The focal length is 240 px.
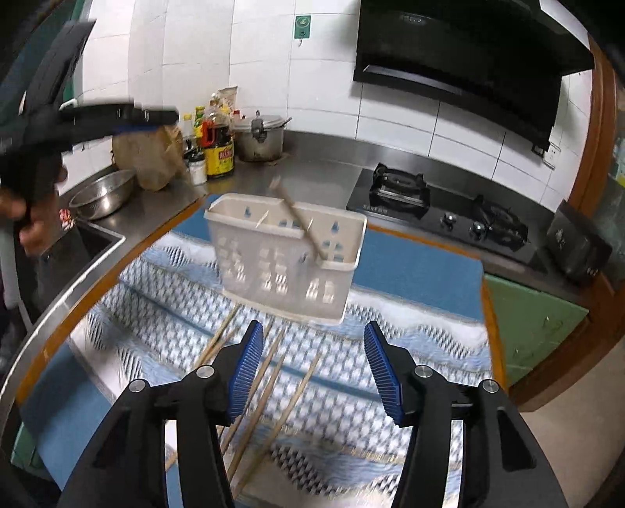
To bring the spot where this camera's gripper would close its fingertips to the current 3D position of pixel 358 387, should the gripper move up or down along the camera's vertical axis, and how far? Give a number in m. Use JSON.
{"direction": "down", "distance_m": 0.111}

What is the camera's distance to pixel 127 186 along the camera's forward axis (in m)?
0.60

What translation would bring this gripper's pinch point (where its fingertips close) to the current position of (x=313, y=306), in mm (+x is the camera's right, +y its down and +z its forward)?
(2, 18, 191)

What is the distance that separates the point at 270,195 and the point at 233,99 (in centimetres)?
70.1

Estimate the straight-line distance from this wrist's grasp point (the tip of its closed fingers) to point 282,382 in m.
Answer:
0.18

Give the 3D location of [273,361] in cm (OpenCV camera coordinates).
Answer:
(-4.8, 12.0, 28.6)

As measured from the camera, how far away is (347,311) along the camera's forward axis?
355 mm

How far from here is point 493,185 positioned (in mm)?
801

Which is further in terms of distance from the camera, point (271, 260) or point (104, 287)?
point (104, 287)

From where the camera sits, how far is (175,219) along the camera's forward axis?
0.55 meters

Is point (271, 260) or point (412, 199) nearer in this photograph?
point (271, 260)

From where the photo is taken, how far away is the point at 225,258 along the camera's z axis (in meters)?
0.31

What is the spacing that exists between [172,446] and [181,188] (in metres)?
0.77

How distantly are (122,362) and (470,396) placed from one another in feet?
1.28

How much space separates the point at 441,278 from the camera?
40.7cm

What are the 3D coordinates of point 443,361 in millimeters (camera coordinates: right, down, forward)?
(188, 136, 286)

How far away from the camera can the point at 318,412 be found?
24.0cm

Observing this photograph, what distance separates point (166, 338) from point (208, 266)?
157 mm

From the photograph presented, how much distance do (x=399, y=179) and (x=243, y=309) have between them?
684 millimetres

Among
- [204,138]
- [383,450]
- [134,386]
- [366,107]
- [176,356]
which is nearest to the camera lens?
[134,386]

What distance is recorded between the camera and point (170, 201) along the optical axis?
641mm

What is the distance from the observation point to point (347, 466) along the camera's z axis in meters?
0.19

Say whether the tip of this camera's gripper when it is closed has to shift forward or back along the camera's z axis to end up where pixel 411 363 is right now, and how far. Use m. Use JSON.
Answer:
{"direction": "back", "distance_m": 0.043}

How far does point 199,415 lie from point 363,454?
0.24 m

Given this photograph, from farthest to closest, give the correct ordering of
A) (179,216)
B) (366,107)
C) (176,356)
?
1. (366,107)
2. (179,216)
3. (176,356)

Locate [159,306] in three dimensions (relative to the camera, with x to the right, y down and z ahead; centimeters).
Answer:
(-24.4, 6.5, 32.9)
